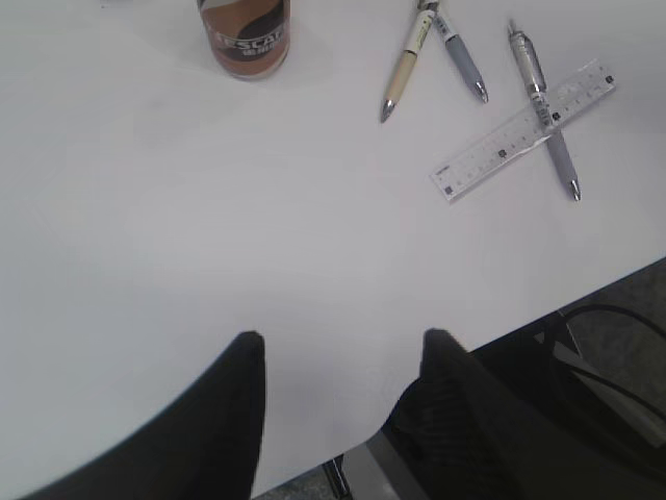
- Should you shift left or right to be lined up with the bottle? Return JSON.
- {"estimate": "left"}
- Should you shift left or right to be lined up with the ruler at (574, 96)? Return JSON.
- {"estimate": "right"}
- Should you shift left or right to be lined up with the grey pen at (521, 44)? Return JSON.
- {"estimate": "right"}
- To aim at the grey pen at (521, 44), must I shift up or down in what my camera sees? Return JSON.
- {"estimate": "up"}
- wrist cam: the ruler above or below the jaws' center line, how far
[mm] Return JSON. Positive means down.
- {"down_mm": -27}
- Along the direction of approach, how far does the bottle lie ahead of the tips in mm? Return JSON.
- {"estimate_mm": 235}
